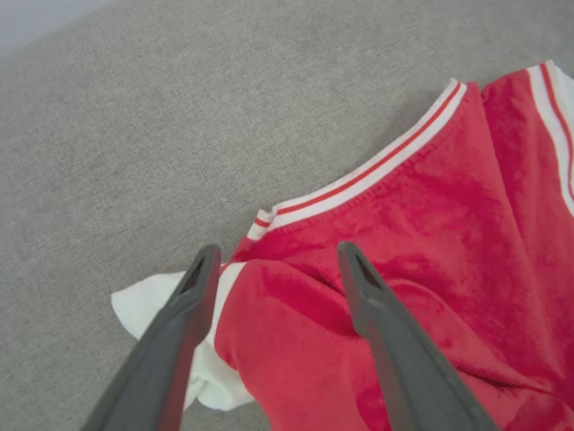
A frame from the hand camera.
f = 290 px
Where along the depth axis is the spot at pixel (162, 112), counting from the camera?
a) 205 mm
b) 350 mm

a)

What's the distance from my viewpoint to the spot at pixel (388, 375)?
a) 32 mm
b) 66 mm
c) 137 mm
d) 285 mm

b)

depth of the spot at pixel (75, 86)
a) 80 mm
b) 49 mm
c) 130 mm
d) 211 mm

d)

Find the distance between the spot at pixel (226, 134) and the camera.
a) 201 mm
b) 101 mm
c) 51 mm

a)

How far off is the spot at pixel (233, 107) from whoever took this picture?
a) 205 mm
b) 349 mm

a)

